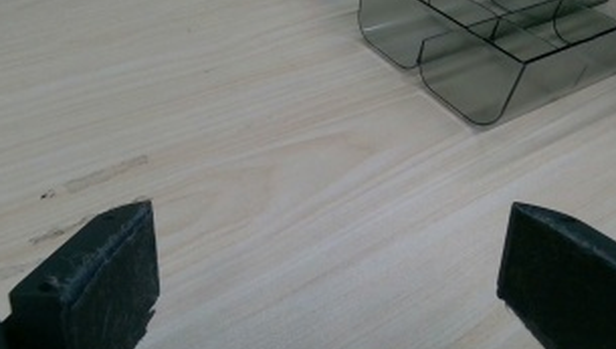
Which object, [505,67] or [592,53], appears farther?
[592,53]

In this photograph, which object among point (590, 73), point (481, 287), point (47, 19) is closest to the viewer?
point (481, 287)

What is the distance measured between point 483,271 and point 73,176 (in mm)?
192

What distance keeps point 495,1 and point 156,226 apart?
0.303 metres

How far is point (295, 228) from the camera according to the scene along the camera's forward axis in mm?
192

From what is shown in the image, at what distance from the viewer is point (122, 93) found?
252 mm

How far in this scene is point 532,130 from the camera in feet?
0.803

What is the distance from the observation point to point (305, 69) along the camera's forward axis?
275 millimetres

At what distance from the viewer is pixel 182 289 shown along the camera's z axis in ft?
0.557

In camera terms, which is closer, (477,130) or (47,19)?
(477,130)

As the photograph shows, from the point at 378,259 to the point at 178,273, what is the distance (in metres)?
0.083

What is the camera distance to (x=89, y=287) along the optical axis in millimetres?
66

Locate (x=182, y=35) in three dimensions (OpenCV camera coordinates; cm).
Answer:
(-8.5, -9.4, 29.7)

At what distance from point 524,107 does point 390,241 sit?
0.117 m

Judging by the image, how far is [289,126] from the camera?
238mm

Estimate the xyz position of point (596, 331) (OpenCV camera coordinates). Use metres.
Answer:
(0.049, 0.027, 0.075)

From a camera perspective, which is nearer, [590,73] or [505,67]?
[505,67]

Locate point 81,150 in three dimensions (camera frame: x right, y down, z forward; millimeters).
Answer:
(-116, -12, 220)

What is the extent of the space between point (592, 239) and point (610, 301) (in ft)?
0.040

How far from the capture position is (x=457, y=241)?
19.2 cm

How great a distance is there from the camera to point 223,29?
0.304m

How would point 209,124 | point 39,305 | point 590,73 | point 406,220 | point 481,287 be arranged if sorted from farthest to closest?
point 590,73 > point 209,124 > point 406,220 > point 481,287 > point 39,305

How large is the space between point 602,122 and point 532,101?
46 mm
